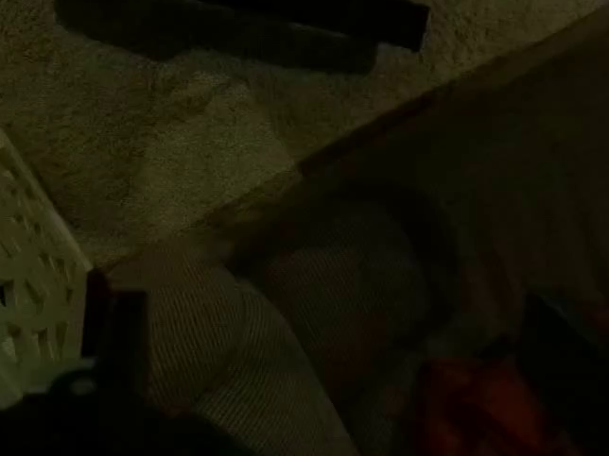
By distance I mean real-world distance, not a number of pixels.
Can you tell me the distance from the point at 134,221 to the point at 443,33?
61.3 cm

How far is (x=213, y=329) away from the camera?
714 millimetres

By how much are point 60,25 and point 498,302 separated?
76.1 centimetres

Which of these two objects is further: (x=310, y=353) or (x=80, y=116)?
(x=80, y=116)

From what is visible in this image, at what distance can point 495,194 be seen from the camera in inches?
34.12

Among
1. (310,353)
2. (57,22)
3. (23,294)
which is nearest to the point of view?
(23,294)

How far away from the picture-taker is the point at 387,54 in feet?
3.946

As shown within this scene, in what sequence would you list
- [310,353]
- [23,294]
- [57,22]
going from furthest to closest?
1. [57,22]
2. [310,353]
3. [23,294]

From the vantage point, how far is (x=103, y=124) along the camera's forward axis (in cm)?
110.4

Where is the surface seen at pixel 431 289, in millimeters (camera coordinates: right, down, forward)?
(149, 74, 860)

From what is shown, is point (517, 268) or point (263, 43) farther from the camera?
point (263, 43)

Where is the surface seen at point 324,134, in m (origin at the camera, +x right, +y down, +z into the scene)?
(0.032, -0.161, 1.209)

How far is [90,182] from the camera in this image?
111.8cm

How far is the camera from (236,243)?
90.2 cm

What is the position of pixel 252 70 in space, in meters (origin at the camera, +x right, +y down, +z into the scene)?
(-0.088, -0.261, 1.147)

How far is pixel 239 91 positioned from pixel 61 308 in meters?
0.522

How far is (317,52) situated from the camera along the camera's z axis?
1.169 metres

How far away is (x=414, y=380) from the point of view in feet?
2.817

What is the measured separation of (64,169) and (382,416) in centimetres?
63.9

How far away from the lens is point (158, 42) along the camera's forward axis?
3.598 ft

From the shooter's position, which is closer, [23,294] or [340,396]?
[23,294]

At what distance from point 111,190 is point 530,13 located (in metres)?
0.777

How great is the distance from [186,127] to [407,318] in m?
0.510
